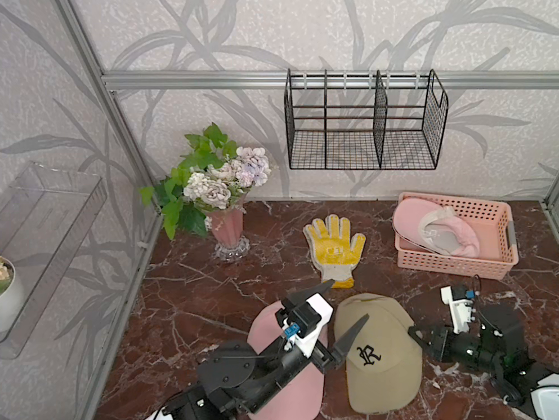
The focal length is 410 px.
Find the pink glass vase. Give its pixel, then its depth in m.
(227, 224), 0.989 m
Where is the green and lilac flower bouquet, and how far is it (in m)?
(210, 185), 0.843 m
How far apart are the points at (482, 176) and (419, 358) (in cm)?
63.8
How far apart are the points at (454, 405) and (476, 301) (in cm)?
24.1
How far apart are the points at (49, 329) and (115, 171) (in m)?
0.42
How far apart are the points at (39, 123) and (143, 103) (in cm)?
26.9
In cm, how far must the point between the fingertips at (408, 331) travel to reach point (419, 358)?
5.6
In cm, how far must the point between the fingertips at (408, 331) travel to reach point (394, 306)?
5.9
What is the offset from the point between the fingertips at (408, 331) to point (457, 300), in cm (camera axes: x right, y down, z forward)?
8.2, -7.2, -6.0
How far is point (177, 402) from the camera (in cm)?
52.9
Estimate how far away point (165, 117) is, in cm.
105.9
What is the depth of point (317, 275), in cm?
106.5
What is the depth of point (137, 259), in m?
1.16
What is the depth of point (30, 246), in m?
0.78
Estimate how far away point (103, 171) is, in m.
1.02
